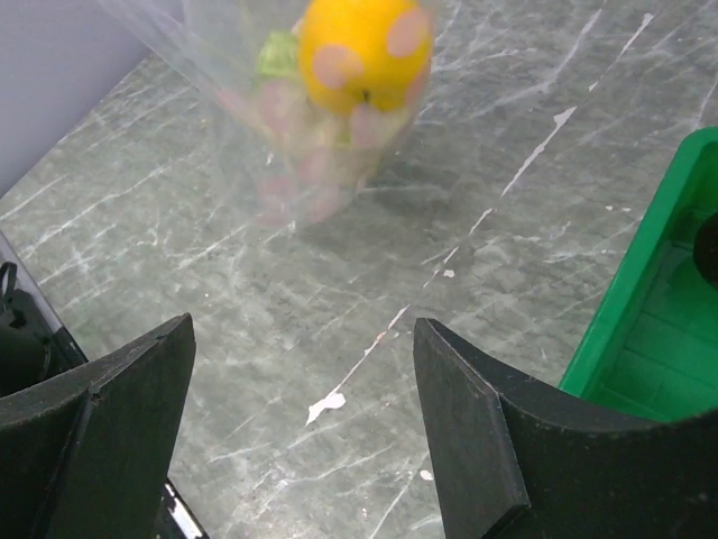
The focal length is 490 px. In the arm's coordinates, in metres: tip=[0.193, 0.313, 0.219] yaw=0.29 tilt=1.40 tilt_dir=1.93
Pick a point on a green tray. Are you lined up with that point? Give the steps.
Green tray: at (675, 354)
Where the gripper would land if lowered vertically: (423, 442)
Gap right in the image ≈ 0.157 m
Gap up in the image ≈ 0.042 m
Image right, in the arm's axes = (cos(yaw), sin(yaw)) = (cos(0.29), sin(0.29)) = (0.958, 0.286)
Image up, in the arm's axes = (-sin(yaw), cos(yaw)) = (-0.286, 0.958)
Move = gap right · image right + gap up · image up = 0.157 · (0.958, 0.286) + 0.042 · (-0.286, 0.958) = (0.138, 0.085) m
New position = tip + move = (0.193, 0.313) + (0.138, 0.085) = (0.331, 0.398) m
Length of the move = √(0.138² + 0.085²) = 0.162 m
Lined up (within 0.02 m)? 0.162 ≥ 0.02, so no
